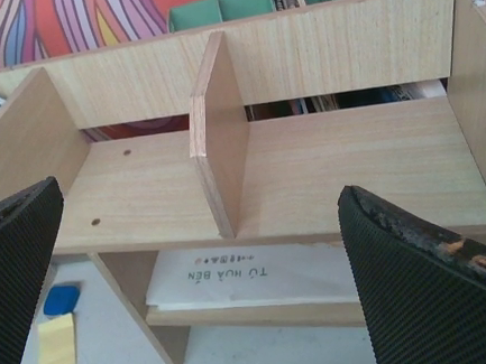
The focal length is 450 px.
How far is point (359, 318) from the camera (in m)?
0.39
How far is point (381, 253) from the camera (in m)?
0.12
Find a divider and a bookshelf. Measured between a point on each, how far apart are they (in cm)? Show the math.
Divider: at (219, 123), depth ≈ 33.3 cm
Bookshelf: at (231, 180), depth ≈ 35.2 cm
Offset in the image plane ≈ 4.6 cm
Depth offset = 35.2 − 33.3 = 1.9 cm
Distance = √(offset in the image plane² + depth offset²) = √(4.6² + 1.9²) = 5.0 cm
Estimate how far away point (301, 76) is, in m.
0.40
